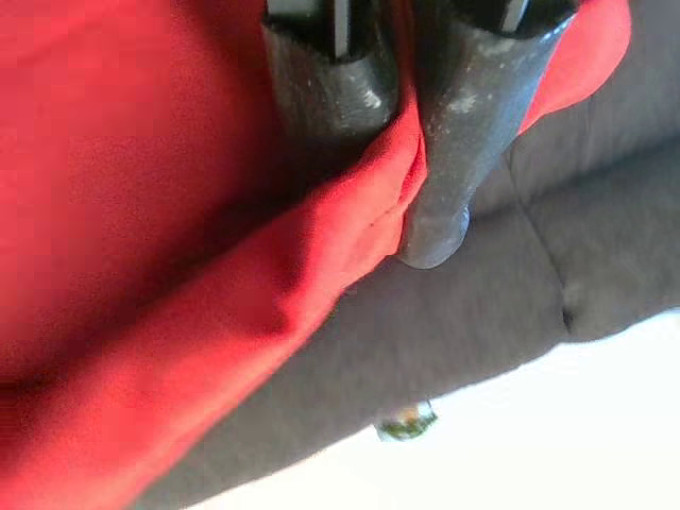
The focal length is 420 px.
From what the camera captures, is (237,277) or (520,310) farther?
(520,310)

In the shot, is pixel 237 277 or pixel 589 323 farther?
pixel 589 323

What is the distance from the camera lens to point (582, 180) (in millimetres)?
574

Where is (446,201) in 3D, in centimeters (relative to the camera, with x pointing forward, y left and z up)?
(6.7, -1.7, 0.9)

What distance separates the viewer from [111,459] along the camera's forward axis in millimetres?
62

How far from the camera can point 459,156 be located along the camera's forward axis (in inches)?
2.29

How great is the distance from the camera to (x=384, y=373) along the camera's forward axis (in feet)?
1.67

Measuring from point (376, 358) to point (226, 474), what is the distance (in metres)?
0.23

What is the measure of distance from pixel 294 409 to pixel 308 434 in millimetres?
37

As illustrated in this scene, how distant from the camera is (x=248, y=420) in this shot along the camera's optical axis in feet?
1.62

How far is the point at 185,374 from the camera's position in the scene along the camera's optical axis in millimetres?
60

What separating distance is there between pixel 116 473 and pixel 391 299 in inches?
18.56

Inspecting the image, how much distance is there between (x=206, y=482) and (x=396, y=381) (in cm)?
26.0

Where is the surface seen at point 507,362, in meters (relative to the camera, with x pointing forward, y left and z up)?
(0.540, -0.213, -0.133)

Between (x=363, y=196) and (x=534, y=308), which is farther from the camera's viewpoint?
(x=534, y=308)

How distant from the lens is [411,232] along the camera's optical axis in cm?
7.9

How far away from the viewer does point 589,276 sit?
0.54m

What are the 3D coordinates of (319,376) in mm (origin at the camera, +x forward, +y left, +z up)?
(501, 28, -139)

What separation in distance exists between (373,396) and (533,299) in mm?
244

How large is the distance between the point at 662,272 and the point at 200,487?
0.64 meters

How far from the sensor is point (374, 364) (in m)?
0.51
